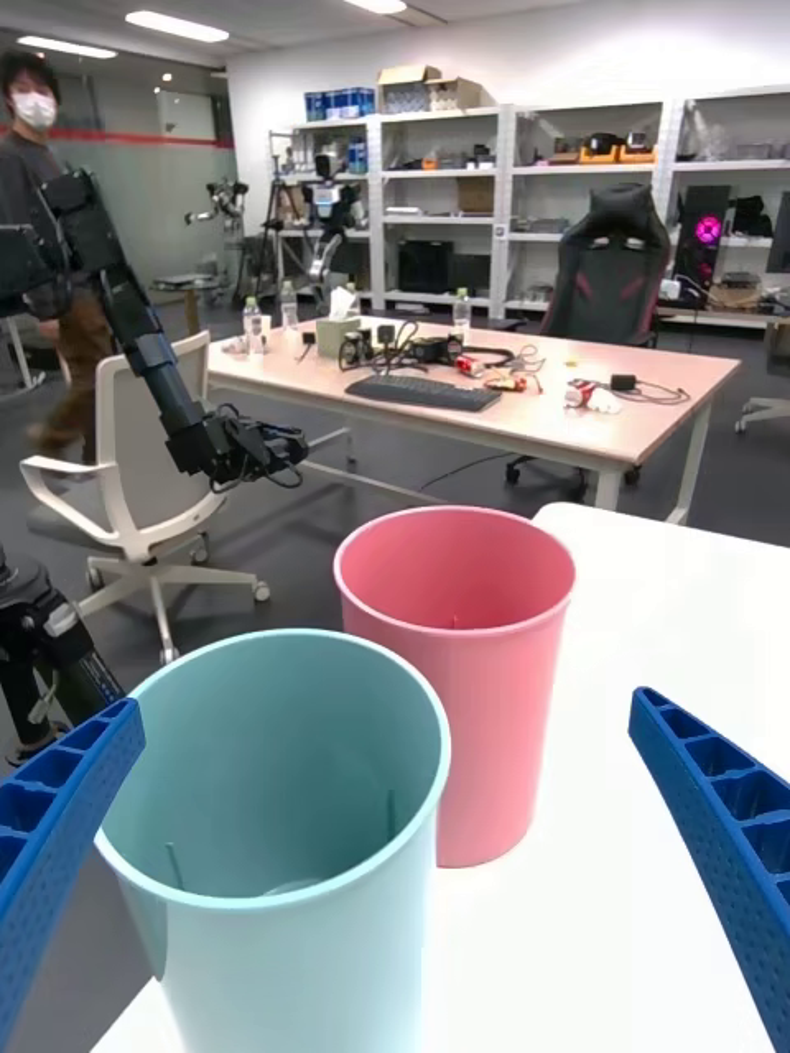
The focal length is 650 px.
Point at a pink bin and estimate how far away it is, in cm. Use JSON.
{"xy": [486, 612], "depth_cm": 52.4}
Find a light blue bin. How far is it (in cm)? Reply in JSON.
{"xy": [275, 843], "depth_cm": 42.0}
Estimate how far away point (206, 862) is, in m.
0.390
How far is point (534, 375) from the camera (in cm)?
204.6
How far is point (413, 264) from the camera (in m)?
7.060
